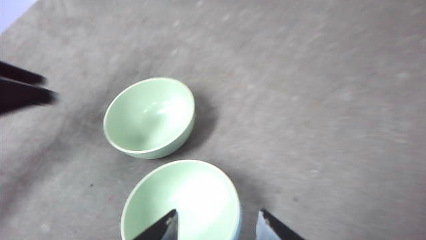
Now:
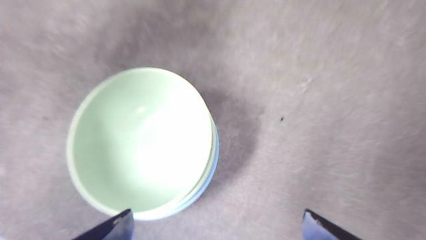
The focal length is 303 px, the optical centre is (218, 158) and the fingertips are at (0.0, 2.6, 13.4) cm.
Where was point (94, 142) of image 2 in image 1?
[141, 210]
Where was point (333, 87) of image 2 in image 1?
[341, 174]
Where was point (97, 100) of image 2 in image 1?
[148, 181]
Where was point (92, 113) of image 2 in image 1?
[143, 190]
